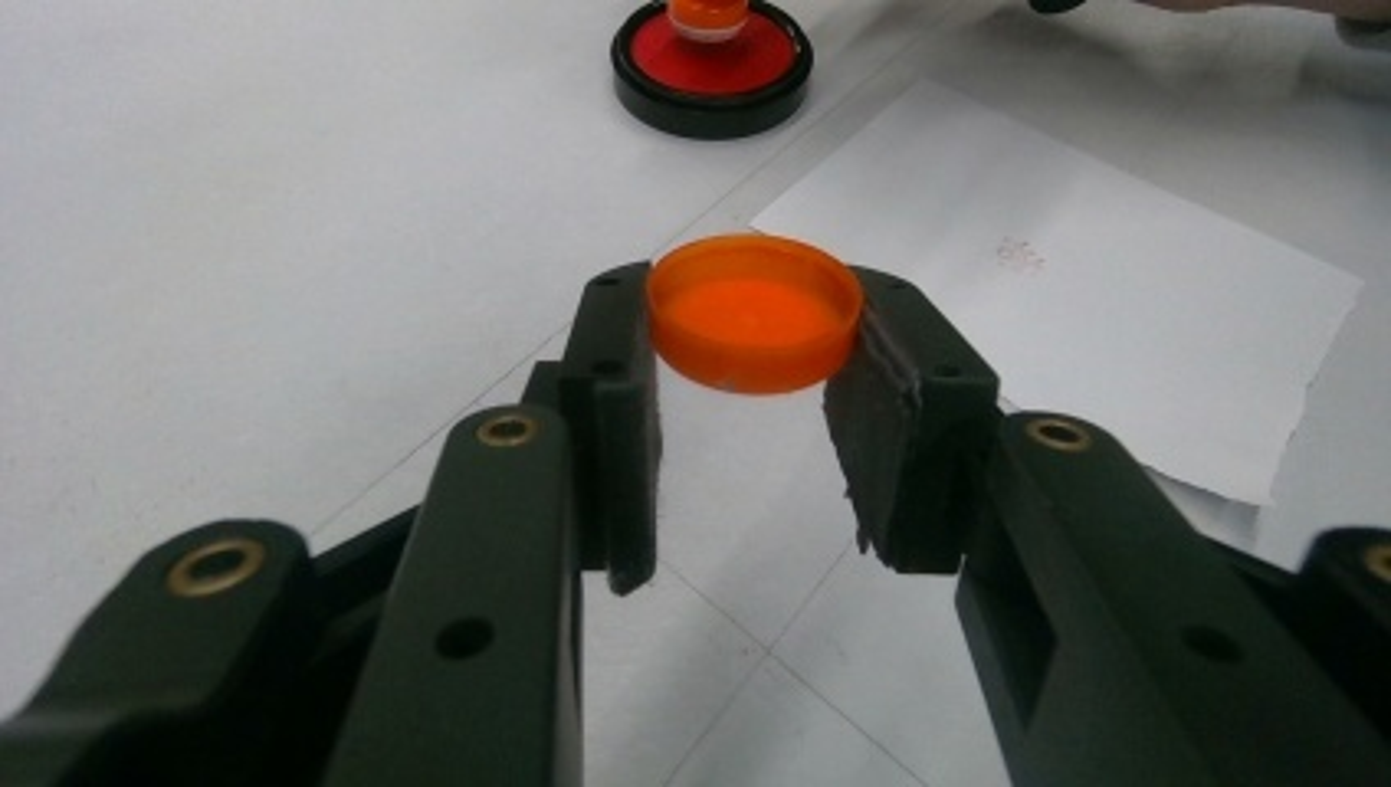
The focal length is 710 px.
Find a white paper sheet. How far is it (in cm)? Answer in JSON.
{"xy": [1153, 319], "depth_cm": 19.5}
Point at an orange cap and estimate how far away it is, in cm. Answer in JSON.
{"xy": [756, 300], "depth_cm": 11.3}
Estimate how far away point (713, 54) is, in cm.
23.8
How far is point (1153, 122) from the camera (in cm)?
24.3
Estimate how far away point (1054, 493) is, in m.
0.069
